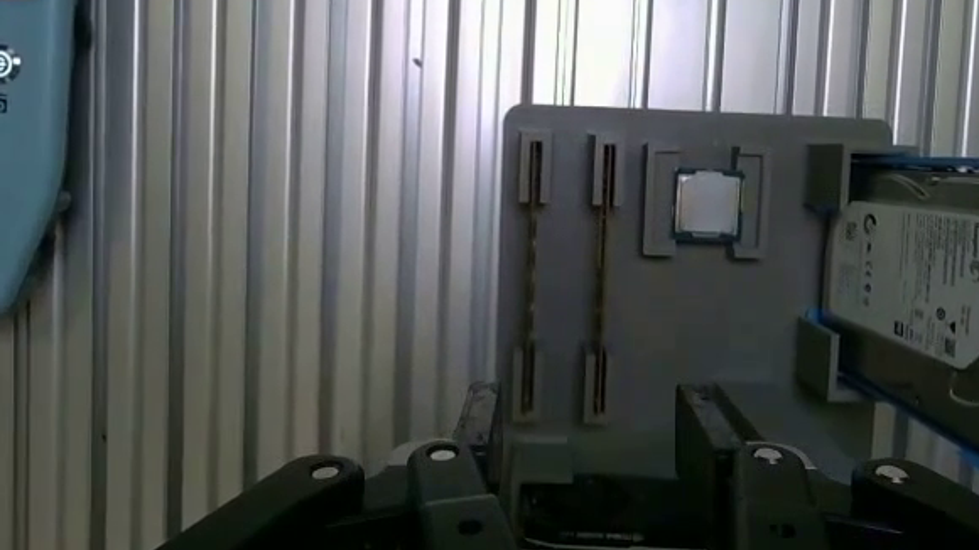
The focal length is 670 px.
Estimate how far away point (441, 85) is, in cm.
34.6
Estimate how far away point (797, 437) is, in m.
0.360
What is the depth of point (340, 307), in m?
0.351
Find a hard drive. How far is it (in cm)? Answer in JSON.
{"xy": [951, 289], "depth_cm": 25.4}
